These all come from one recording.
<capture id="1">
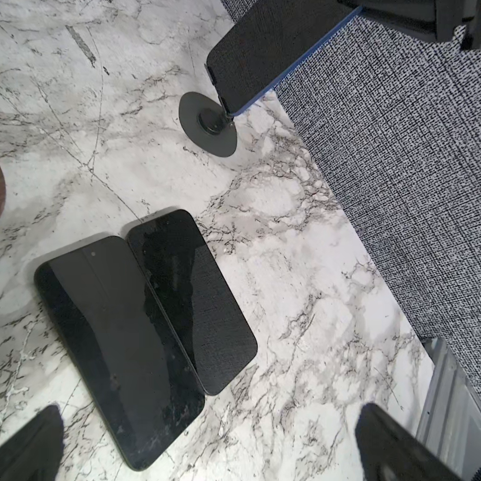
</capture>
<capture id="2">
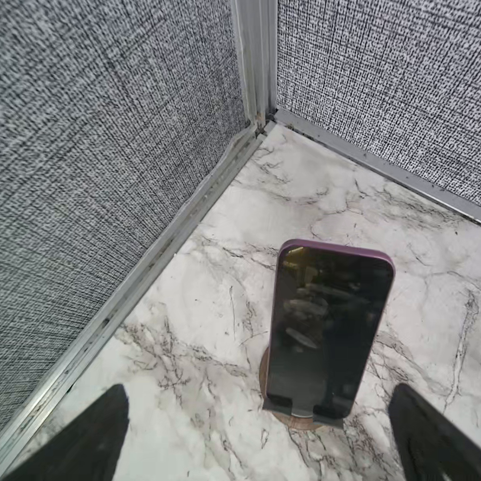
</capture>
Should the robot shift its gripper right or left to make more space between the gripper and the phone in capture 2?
Left.
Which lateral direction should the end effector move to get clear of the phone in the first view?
Right.
